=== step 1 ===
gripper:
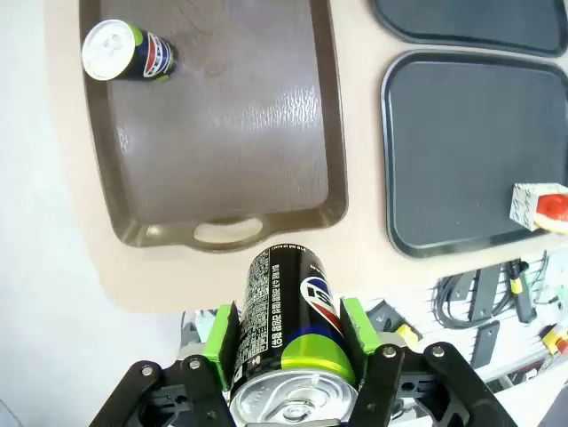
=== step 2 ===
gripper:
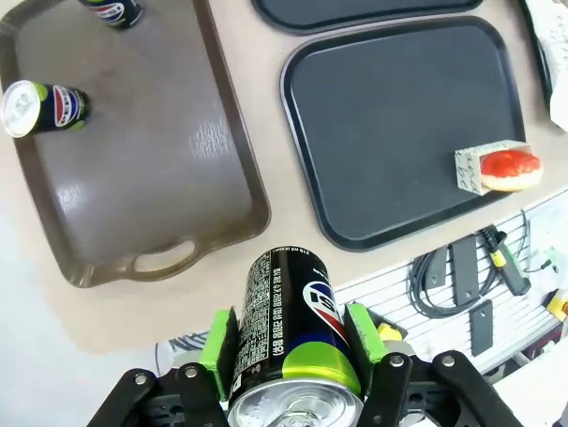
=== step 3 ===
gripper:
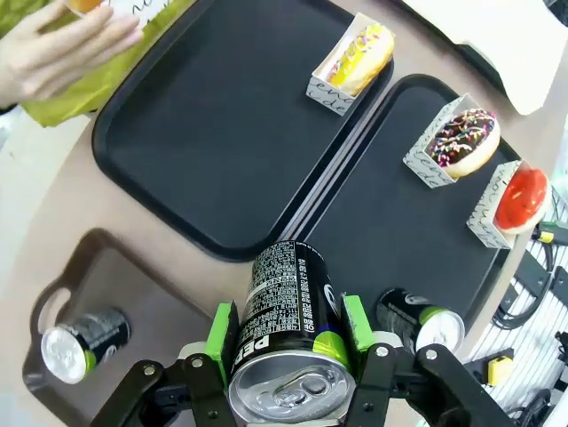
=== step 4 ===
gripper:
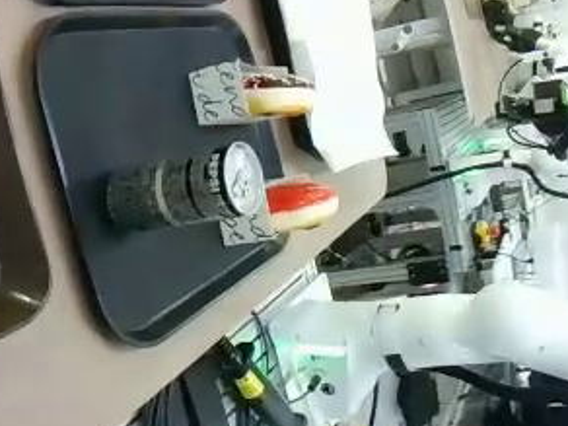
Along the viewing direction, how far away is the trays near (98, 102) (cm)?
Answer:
53.4
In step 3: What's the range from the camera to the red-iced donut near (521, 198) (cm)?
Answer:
30.8
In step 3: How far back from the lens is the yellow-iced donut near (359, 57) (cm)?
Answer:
26.9
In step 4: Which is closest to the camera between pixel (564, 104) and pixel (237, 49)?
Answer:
pixel (237, 49)
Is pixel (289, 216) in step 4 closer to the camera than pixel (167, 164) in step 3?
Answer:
Nope.
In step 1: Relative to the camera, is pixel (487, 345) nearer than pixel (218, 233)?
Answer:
Nope.
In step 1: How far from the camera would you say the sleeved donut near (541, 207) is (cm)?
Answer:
34.0
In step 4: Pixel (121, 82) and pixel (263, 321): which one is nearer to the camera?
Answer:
pixel (121, 82)
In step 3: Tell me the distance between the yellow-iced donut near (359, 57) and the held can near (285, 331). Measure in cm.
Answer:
26.4
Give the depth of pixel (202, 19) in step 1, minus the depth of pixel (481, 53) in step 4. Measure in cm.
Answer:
-265.2
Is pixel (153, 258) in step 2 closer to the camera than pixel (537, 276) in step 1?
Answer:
Yep.
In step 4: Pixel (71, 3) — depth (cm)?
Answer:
51.7
